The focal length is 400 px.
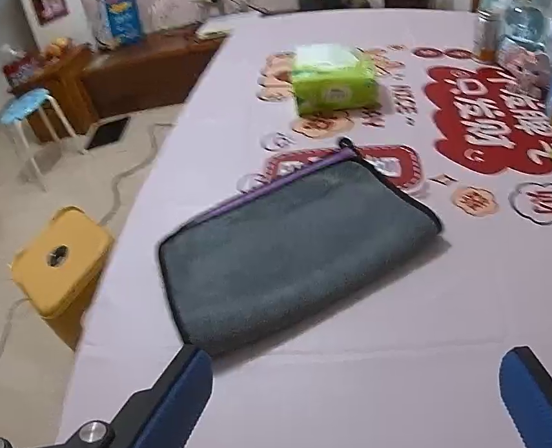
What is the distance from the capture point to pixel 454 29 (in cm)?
82.4

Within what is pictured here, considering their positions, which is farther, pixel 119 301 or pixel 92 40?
pixel 92 40

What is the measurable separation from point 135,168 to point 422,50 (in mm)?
1576

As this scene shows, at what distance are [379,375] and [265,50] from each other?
2.458ft

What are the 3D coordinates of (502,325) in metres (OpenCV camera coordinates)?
(0.221, 0.100, 0.336)

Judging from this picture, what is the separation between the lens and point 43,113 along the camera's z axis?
212.5cm

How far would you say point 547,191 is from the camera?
43.7 centimetres

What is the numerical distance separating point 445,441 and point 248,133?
0.511m

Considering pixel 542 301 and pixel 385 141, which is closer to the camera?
pixel 542 301

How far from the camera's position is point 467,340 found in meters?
0.335

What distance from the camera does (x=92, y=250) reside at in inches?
38.04

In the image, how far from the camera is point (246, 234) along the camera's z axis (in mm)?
466

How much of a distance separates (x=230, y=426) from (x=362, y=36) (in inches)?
32.75

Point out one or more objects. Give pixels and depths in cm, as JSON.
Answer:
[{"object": "towel", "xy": [299, 246], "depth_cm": 43.5}, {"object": "yellow stool", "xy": [60, 259], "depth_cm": 96.8}, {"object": "green tissue pack", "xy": [330, 79], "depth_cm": 58.3}, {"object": "pink table", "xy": [387, 427], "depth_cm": 29.9}]

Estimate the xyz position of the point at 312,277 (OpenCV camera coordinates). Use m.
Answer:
(0.037, 0.054, 0.400)

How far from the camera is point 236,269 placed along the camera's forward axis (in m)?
0.432

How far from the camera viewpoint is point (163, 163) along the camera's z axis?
615 millimetres

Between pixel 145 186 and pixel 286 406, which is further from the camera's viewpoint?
pixel 145 186
